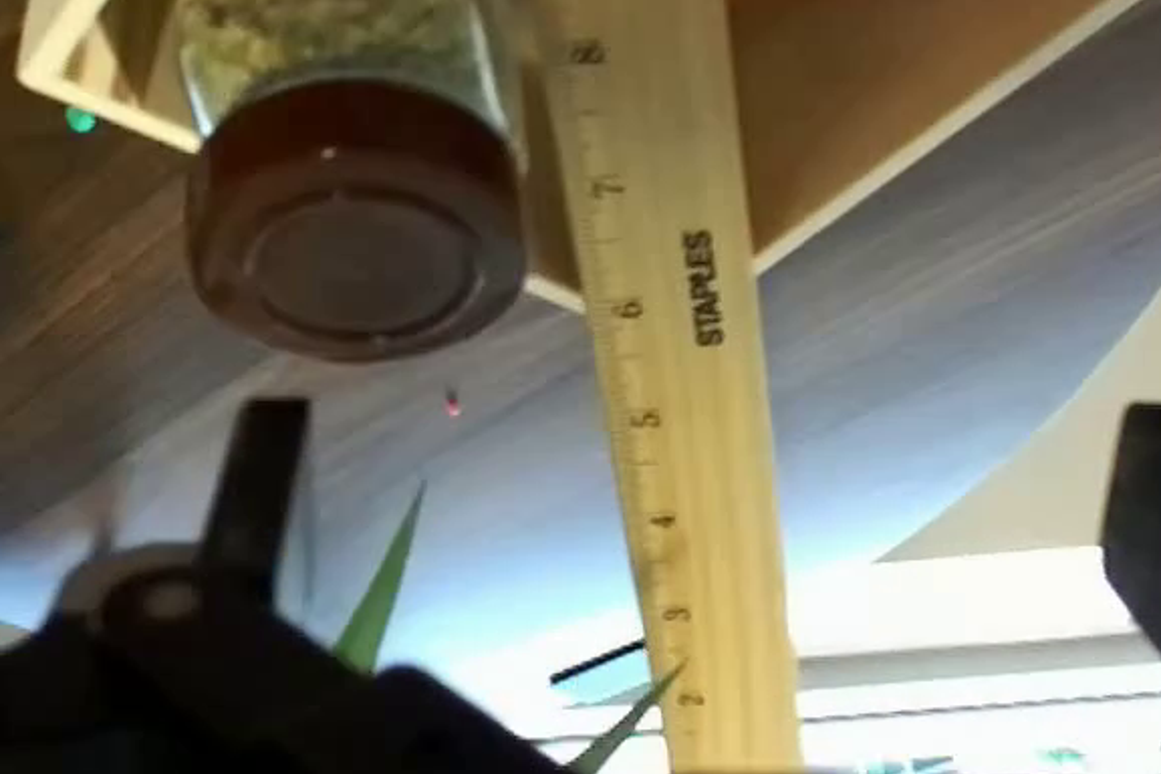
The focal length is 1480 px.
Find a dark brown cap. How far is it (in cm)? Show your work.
Location: (349, 188)
Edge pixels: (186, 220), (521, 220)
Size in pixels = 521 - 186 = 335 px
Real size ~ 4.1 cm
Distance from the camera = focal length * real size / size in pixels = 1480 * 4.1 / 335 = 18.1 cm
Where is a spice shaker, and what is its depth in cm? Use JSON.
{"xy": [349, 17], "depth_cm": 18.8}
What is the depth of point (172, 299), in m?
0.374
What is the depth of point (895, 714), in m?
1.042
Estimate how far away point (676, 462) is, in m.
0.259
